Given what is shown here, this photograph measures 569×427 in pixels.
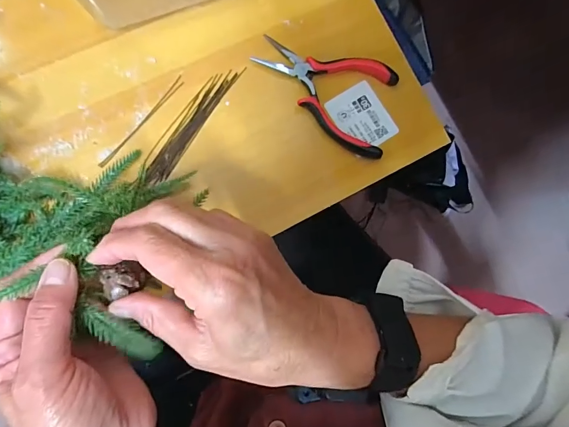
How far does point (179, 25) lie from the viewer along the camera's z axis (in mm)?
335

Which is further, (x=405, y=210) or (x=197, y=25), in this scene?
(x=405, y=210)

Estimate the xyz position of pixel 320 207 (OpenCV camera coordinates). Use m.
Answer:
(0.032, -0.005, 0.330)

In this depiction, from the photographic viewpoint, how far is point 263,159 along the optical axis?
33.2cm

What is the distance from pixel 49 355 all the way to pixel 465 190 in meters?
0.877

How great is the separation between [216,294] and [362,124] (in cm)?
23.7

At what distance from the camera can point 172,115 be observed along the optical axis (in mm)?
327

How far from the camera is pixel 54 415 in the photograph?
17.2 centimetres

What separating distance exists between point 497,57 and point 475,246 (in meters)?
0.473

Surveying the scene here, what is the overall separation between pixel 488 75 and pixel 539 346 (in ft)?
3.010

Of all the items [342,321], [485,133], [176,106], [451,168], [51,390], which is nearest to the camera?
[51,390]

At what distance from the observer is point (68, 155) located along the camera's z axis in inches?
12.30

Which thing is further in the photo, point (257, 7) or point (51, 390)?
point (257, 7)

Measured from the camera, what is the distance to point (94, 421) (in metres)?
0.180

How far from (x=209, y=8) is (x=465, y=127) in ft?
3.020

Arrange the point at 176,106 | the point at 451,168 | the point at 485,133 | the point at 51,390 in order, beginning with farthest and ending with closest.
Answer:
1. the point at 485,133
2. the point at 451,168
3. the point at 176,106
4. the point at 51,390

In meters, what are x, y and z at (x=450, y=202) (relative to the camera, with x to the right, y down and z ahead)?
(0.383, -0.026, 0.863)

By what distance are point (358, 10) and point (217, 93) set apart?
156 millimetres

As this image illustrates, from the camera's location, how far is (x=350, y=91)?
0.349 metres

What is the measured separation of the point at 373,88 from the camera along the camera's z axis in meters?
0.351

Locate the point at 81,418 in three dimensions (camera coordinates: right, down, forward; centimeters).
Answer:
(-9.5, 9.6, 17.6)

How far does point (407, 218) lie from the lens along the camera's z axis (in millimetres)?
852

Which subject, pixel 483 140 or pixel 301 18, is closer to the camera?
pixel 301 18
